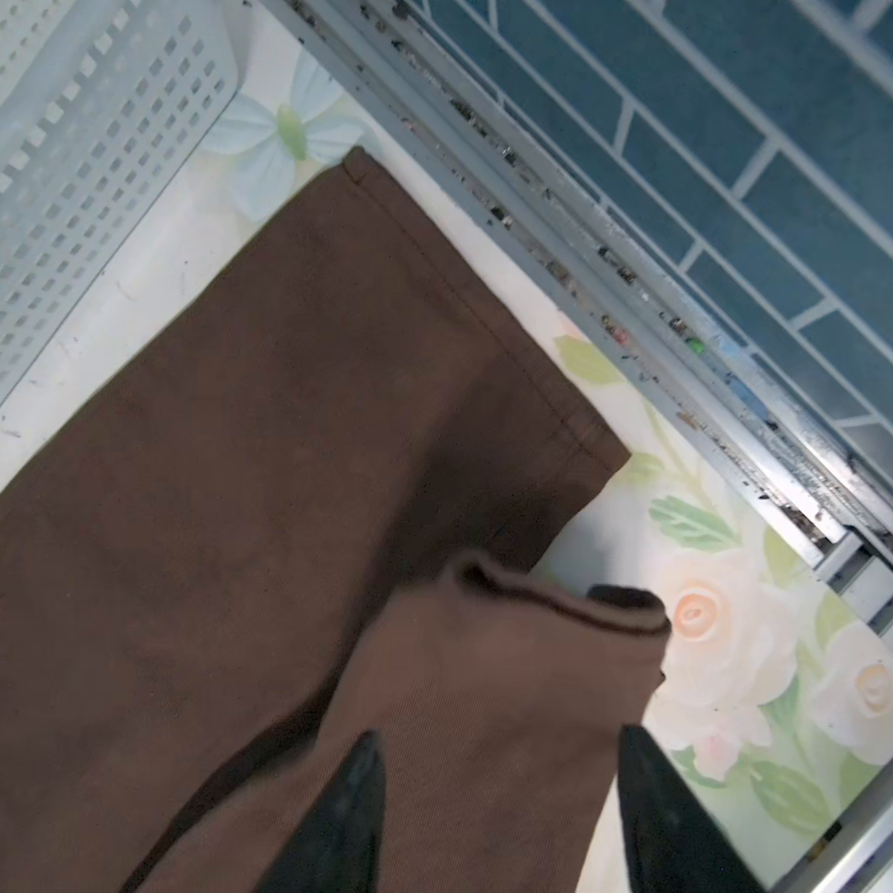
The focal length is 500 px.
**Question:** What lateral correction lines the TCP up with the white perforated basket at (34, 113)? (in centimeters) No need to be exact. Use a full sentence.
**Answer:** Measured sideways from the fingers, the position of the white perforated basket at (34, 113) is 16 centimeters left.

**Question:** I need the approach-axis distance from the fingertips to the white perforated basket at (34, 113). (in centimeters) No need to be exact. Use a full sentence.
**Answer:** The gripper's remaining advance to be level with the white perforated basket at (34, 113) is 15 centimeters.

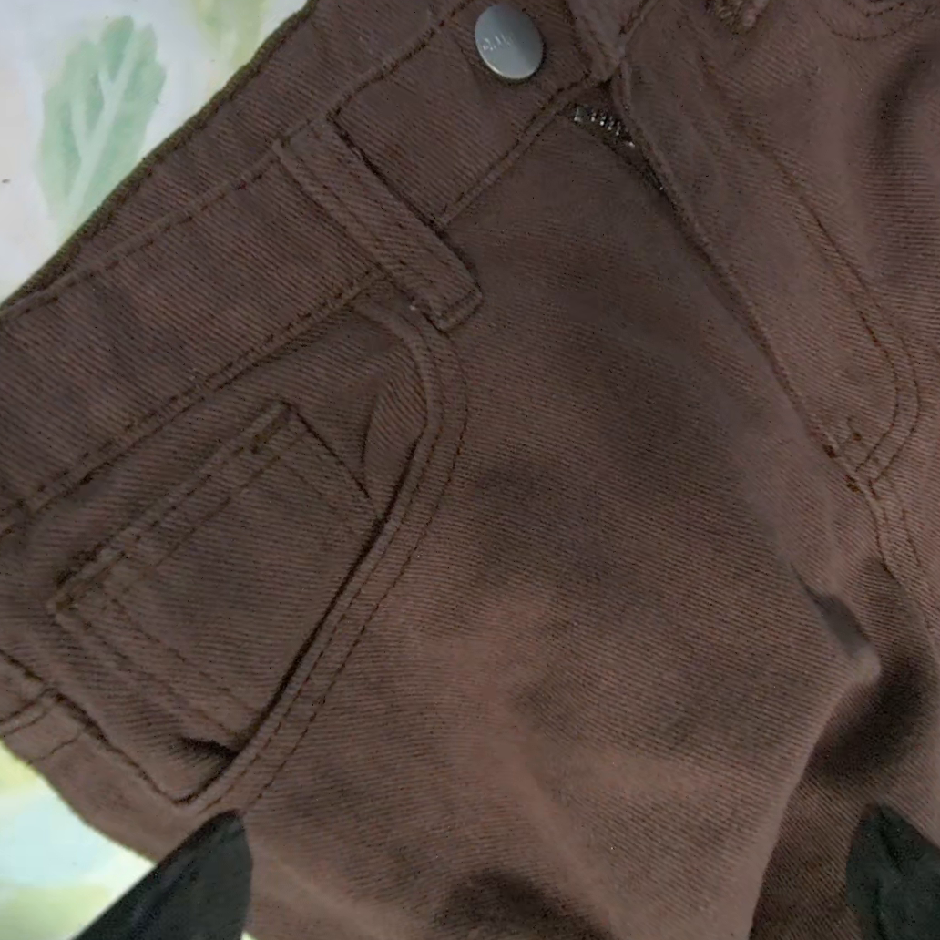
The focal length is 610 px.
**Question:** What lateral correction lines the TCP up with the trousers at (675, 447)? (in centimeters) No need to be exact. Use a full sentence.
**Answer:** Measured sideways from the fingers, the position of the trousers is 3 centimeters right.

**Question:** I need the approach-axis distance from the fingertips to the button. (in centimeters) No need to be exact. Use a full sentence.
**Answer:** The gripper's remaining advance to be level with the button is 12 centimeters.

